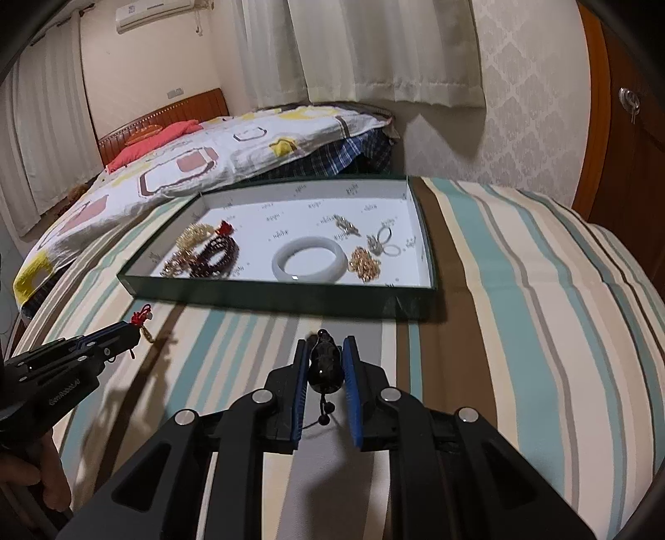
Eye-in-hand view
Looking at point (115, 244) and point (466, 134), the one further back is point (466, 134).
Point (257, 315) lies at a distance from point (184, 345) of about 72 millimetres.
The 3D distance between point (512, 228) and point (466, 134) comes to 612 millimetres.
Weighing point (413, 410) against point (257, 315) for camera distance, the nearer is point (413, 410).
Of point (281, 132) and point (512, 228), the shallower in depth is point (512, 228).
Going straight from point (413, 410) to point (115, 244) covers 576 millimetres.
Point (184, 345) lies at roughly 194 millimetres from the camera.
